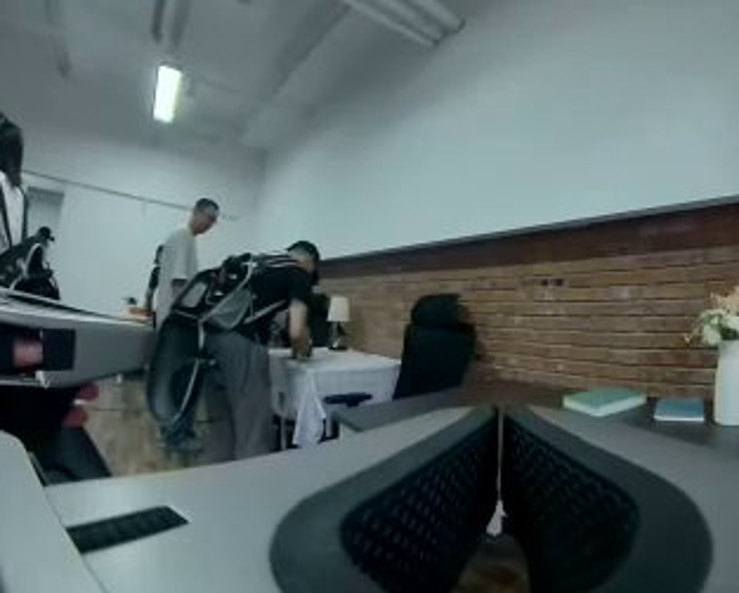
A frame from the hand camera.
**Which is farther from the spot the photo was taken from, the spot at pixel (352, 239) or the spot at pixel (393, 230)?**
the spot at pixel (352, 239)

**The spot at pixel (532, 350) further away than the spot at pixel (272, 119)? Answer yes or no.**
no

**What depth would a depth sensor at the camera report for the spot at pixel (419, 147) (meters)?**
1.99 m

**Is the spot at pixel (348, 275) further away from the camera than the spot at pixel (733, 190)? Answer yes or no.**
yes

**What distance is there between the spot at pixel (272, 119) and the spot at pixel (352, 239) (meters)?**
2.38 m

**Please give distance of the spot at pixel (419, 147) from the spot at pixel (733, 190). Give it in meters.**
1.67 m

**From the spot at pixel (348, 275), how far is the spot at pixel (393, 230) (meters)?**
0.80 m

